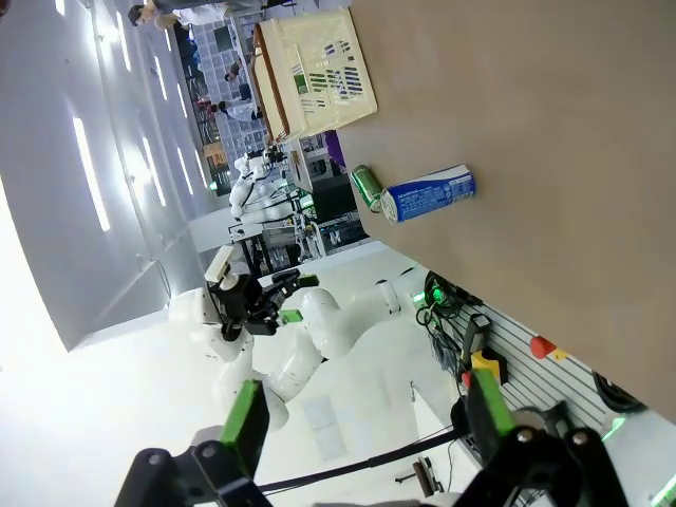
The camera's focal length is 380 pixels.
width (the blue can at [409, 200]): 4.8 cm
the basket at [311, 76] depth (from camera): 72.0 cm
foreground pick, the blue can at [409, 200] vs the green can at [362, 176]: the blue can
